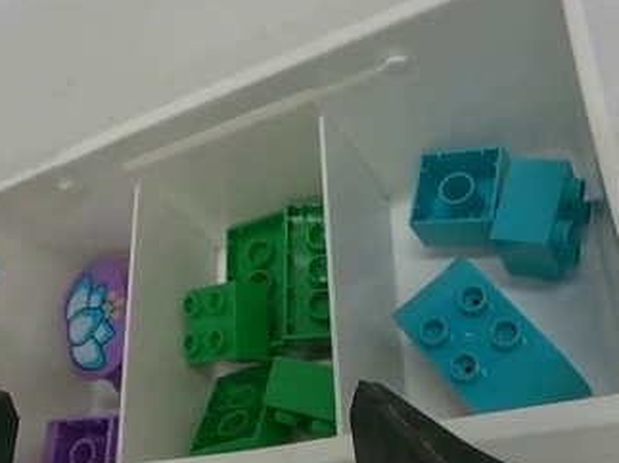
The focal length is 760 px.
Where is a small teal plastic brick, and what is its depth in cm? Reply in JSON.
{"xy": [493, 356], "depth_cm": 23.3}
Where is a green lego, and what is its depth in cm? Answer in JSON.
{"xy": [225, 314], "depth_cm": 30.7}
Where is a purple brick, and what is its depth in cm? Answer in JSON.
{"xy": [75, 444], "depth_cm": 31.3}
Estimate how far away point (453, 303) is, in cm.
24.7
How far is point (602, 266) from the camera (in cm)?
26.3
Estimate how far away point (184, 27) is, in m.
0.45
